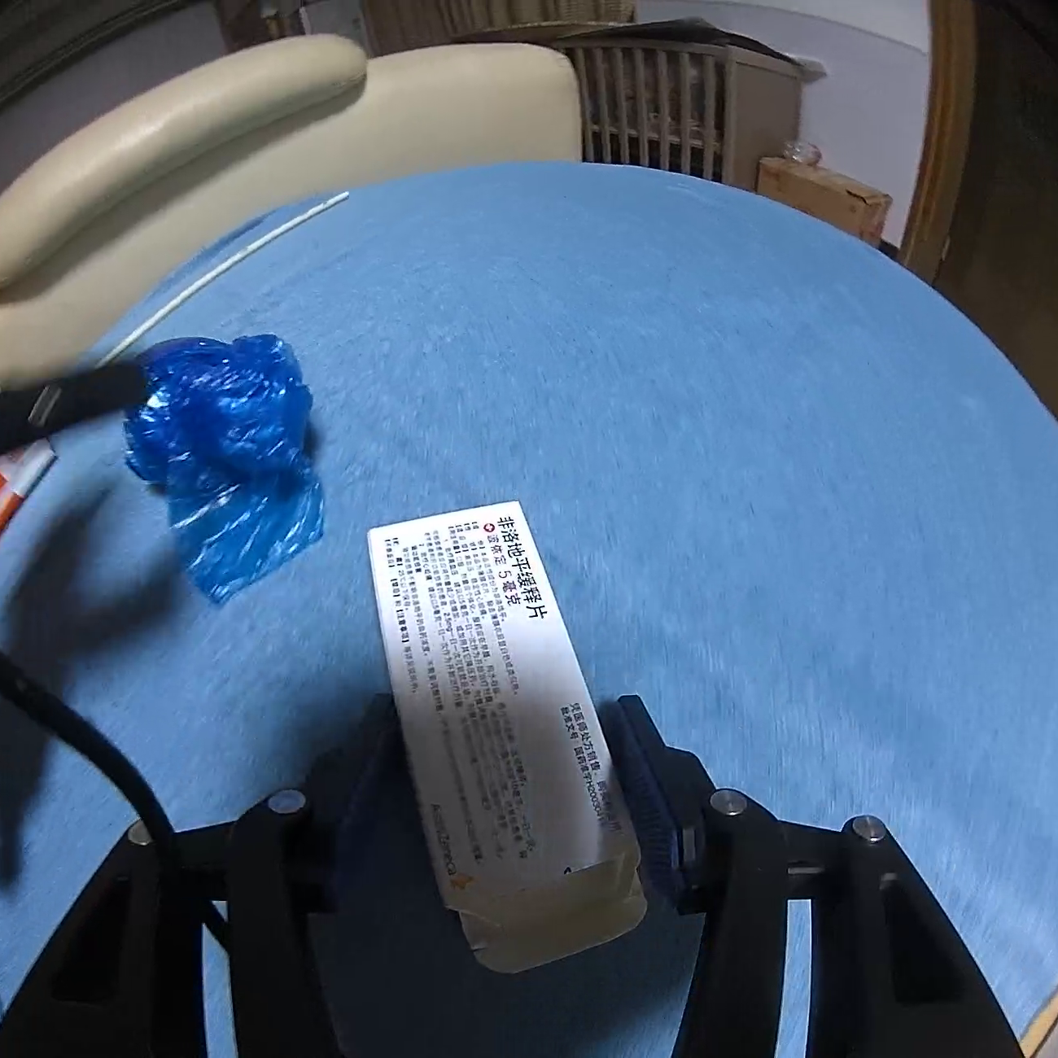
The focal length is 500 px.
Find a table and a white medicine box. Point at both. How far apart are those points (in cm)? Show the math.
Table: at (737, 367), depth ≈ 18.4 cm
White medicine box: at (485, 692), depth ≈ 11.3 cm
Offset in the image plane ≈ 15.6 cm
Depth offset = 18.4 - 11.3 = 7.1 cm
Total distance = √(offset in the image plane² + depth offset²) = √(15.6² + 7.1²) = 17.1 cm
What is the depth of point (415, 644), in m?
0.121
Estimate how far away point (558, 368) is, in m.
0.194
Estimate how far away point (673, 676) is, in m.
0.124
